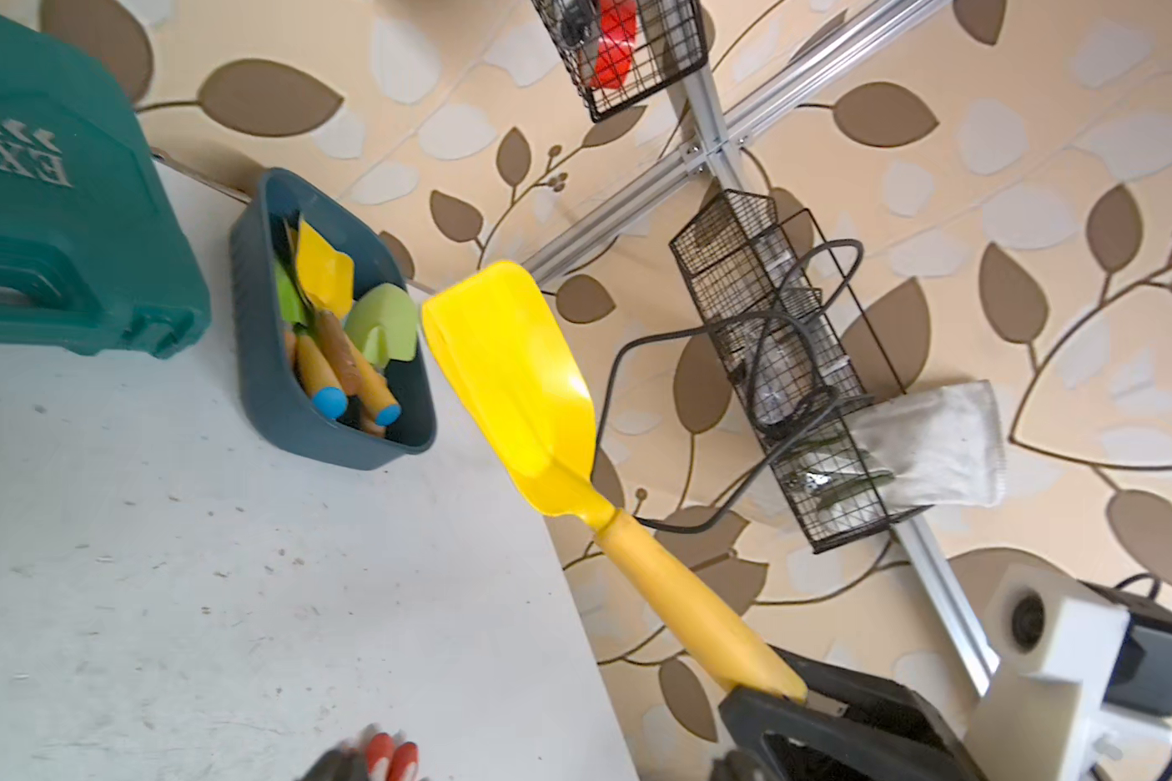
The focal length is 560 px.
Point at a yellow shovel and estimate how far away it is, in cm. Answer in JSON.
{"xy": [495, 336], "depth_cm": 21.8}
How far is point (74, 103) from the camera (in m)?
0.340
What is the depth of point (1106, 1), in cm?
58.5
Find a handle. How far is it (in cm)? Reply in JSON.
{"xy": [706, 625], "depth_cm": 22.3}
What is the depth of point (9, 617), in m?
0.263
